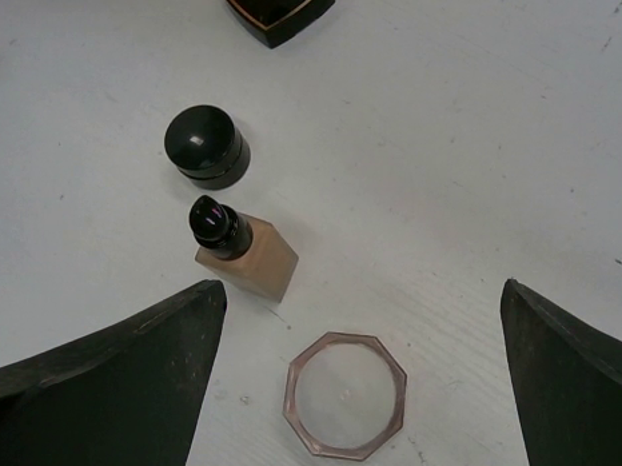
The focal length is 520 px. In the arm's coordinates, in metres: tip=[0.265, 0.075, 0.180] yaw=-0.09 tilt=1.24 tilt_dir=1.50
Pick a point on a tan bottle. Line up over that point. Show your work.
Tan bottle: at (238, 246)
Spot straight below the gripper: (386, 358)
Gap right in the picture ≈ -0.068 m
Gap up in the picture ≈ 0.046 m
Picture right, in the arm's axes = (cos(yaw), sin(yaw)) = (cos(-0.09), sin(-0.09)) = (0.996, -0.090)
Picture up, in the arm's axes = (-sin(yaw), cos(yaw)) = (0.090, 0.996)
Move = gap right * picture right + gap up * picture up = -0.068 * (0.996, -0.090) + 0.046 * (0.090, 0.996) = (-0.064, 0.052) m
New position = tip + move = (0.265, 0.075) + (-0.064, 0.052) = (0.201, 0.127) m
Length of the move = sqrt((-0.064)^2 + 0.052^2) = 0.082 m
Lined up before the move (within 0.02 m)? 0.082 >= 0.02, so no
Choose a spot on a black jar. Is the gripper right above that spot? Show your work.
Black jar: at (206, 147)
Spot straight below the gripper: (386, 358)
Gap right in the picture ≈ -0.111 m
Gap up in the picture ≈ 0.125 m
Picture right, in the arm's axes = (cos(yaw), sin(yaw)) = (cos(-0.09), sin(-0.09)) = (0.996, -0.090)
Picture up, in the arm's axes = (-sin(yaw), cos(yaw)) = (0.090, 0.996)
Move = gap right * picture right + gap up * picture up = -0.111 * (0.996, -0.090) + 0.125 * (0.090, 0.996) = (-0.099, 0.134) m
New position = tip + move = (0.265, 0.075) + (-0.099, 0.134) = (0.166, 0.209) m
Length of the move = sqrt((-0.099)^2 + 0.134^2) = 0.167 m
Lined up (within 0.02 m)? 0.167 >= 0.02, so no
